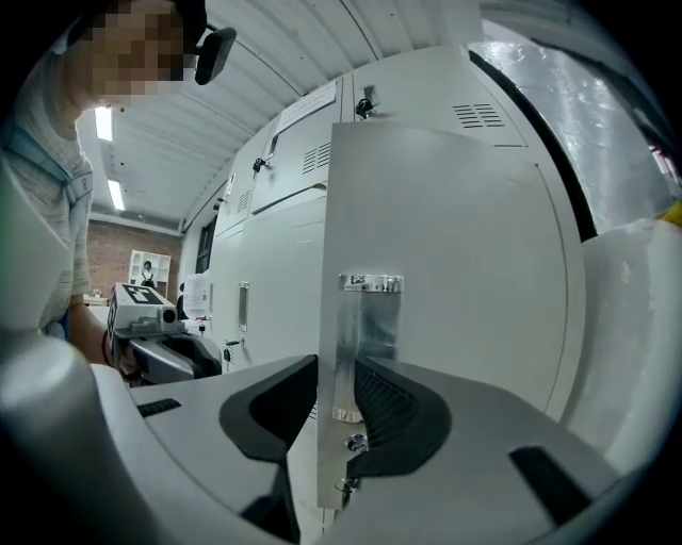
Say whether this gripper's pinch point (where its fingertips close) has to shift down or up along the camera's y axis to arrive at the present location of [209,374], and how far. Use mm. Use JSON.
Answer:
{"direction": "down", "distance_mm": 42}

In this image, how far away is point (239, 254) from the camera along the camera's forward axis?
0.376m

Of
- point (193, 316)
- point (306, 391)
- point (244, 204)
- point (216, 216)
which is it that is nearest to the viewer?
point (306, 391)

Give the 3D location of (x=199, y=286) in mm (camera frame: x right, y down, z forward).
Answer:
(-1357, 118, 1305)

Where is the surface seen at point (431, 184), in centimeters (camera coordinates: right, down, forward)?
(7.0, -6.8, 10.1)

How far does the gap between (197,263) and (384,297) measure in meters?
4.413

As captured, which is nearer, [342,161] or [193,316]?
[342,161]

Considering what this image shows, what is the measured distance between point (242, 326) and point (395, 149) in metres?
0.401

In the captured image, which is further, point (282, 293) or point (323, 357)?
point (282, 293)

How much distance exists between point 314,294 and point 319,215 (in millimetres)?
126

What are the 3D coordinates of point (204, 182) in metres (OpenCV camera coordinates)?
(-2.200, -1.531, 1.985)

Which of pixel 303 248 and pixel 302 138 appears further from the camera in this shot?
pixel 302 138

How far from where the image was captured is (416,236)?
0.102 metres

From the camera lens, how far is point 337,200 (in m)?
0.116

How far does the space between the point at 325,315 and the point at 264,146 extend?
1.948 ft

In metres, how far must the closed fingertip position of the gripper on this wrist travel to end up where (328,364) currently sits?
0.010

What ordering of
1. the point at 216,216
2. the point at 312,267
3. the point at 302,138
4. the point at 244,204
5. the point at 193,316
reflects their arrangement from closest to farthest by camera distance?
the point at 312,267 → the point at 302,138 → the point at 244,204 → the point at 193,316 → the point at 216,216

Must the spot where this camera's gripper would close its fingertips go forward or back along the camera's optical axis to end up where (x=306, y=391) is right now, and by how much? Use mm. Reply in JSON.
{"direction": "back", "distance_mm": 19}

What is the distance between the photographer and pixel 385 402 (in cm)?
6.6

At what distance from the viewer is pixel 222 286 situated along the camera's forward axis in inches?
16.93

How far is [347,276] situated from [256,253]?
0.288 m

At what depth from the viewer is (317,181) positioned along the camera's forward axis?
0.868ft

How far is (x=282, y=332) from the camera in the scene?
0.261m

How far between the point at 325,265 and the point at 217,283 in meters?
0.512

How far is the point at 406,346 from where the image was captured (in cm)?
9.6

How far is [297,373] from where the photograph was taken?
83mm

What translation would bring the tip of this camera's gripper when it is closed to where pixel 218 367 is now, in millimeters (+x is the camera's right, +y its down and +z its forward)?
(-108, 38, 16)
